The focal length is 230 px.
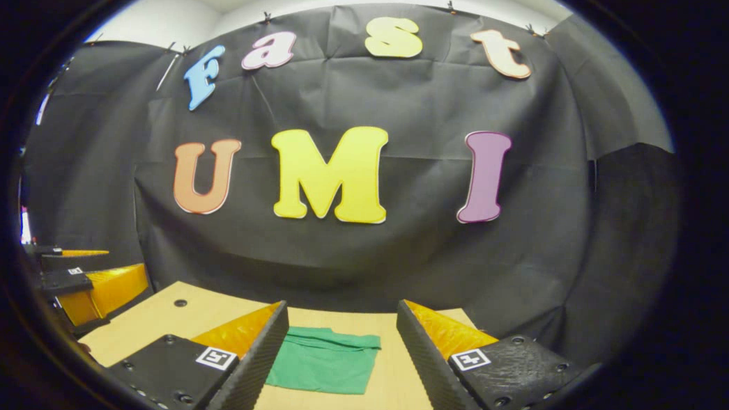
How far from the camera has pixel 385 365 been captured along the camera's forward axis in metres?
0.413

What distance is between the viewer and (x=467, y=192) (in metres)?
0.606

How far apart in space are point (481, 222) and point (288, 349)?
0.675 meters

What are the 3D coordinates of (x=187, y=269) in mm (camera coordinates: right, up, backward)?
(-761, -317, -711)

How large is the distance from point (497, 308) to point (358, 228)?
0.597m

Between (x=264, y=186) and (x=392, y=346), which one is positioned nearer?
(x=392, y=346)

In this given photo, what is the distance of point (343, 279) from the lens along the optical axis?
0.685 m

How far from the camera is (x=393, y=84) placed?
2.014 feet

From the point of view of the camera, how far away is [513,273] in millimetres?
605

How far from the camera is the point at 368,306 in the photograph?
69.8 centimetres

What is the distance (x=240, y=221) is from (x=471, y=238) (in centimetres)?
75.5

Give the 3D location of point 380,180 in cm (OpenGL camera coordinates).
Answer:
(4.7, 7.9, -63.3)

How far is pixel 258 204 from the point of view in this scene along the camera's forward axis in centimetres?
66.8

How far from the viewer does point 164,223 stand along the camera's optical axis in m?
0.683

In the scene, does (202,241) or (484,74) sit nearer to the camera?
(484,74)

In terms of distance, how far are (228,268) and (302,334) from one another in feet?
1.354

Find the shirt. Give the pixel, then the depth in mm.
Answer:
(323,369), 380 mm
